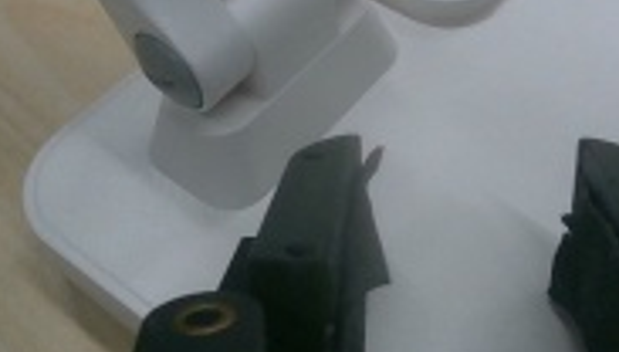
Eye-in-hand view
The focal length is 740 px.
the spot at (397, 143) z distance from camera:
12.7 centimeters
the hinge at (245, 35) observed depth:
10.8 centimeters
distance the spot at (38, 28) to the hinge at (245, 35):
8.8 centimeters
